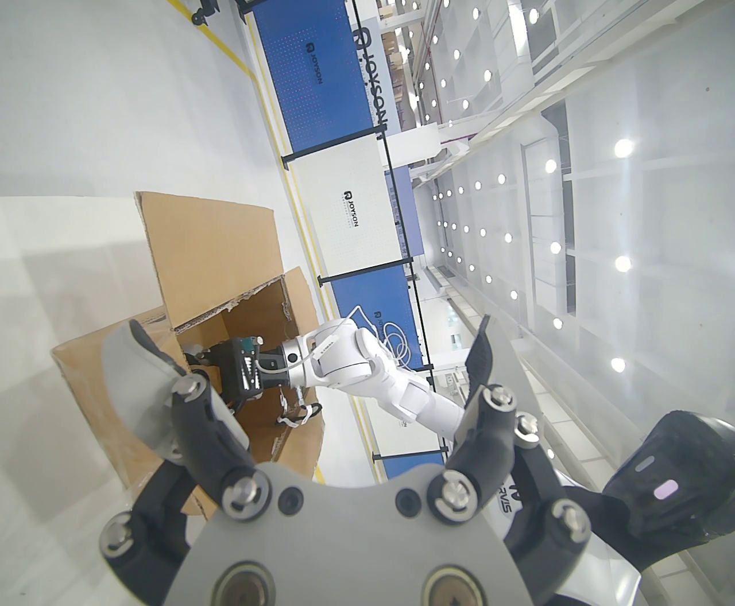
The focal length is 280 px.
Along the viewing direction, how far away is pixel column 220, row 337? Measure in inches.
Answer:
21.4in
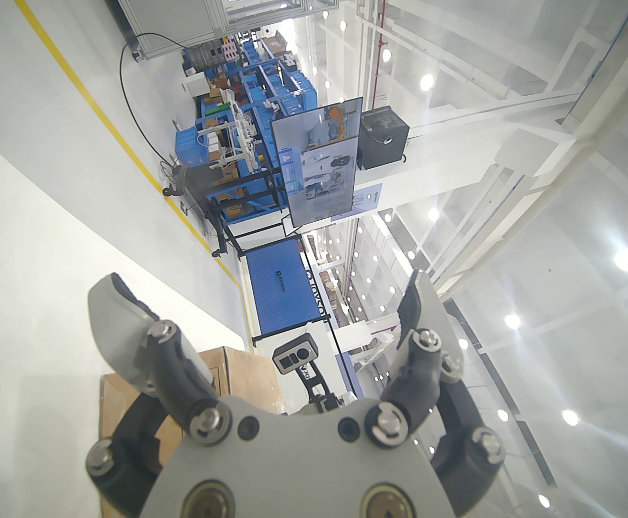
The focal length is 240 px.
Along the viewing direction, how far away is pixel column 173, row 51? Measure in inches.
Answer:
83.4in
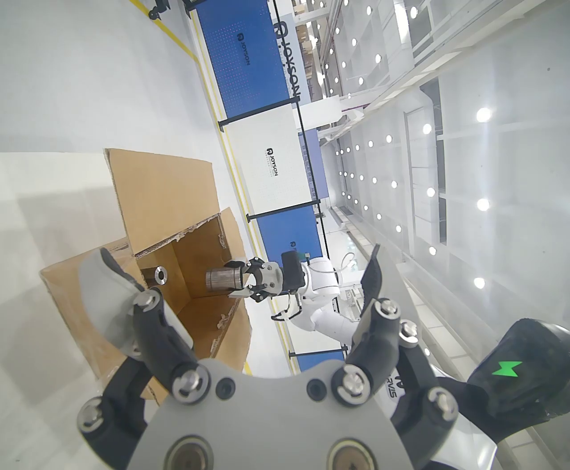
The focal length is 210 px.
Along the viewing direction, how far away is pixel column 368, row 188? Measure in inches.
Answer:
298.1in
